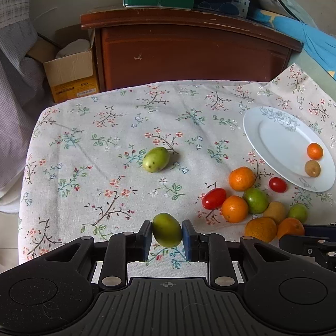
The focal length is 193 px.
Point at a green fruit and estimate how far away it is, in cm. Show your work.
Location: (166, 229)
Edge pixels: (164, 212), (169, 247)
Span in pixels = √((169 − 164)² + (247 − 212)²) = 35 px
Real span ≈ 2.7 cm
Distance = focal length × real span ÷ span in pixels = 193 × 2.7 ÷ 35 = 14.9 cm
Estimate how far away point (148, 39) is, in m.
0.270
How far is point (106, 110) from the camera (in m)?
0.303
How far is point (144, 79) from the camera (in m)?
0.338
